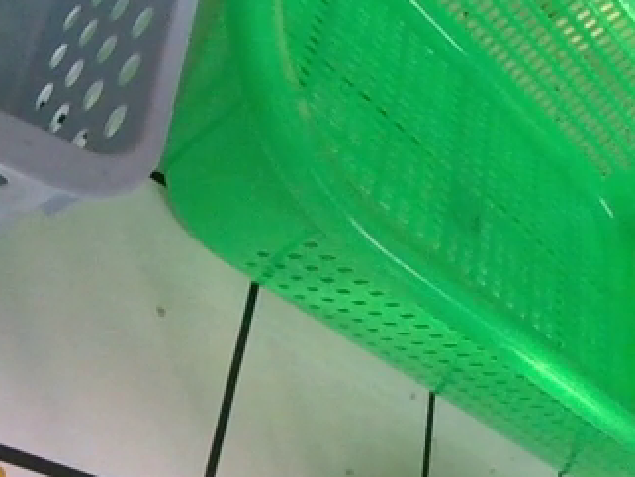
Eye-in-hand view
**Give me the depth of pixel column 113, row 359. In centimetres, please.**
It's roughly 24.0 cm from the lens.

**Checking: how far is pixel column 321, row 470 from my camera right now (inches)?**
Looks like 11.0 in.

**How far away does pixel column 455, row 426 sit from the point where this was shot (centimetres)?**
The depth is 33.8 cm.

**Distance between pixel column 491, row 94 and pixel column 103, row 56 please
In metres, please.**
Looks like 0.281 m.

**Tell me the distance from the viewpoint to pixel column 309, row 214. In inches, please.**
The camera is 7.3 in from pixel column 309, row 214.

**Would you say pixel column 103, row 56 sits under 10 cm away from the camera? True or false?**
False

